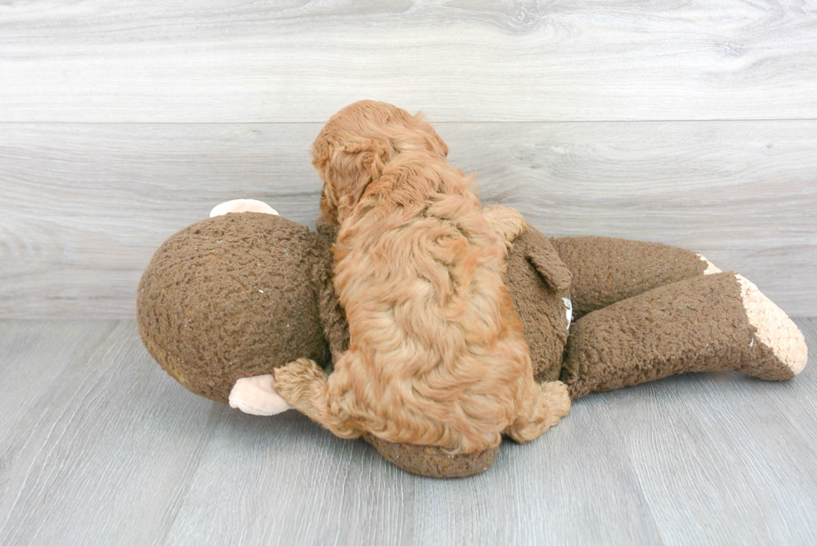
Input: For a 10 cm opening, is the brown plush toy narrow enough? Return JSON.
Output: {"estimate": false}
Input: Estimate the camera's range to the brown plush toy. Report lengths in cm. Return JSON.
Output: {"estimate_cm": 71.6}
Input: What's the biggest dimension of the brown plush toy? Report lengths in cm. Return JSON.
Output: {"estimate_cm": 59.0}
